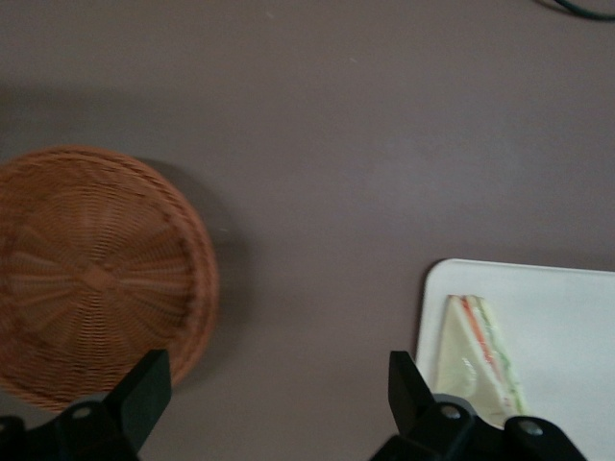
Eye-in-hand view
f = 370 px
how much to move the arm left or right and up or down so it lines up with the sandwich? 8.7 inches to the right, then 5.8 inches down
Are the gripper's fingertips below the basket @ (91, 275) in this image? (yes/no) Yes
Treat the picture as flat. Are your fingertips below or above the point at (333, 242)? Below
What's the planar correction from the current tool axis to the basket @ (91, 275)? 9.5 inches to the left, then 1.5 inches down
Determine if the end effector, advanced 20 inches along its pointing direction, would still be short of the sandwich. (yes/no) No
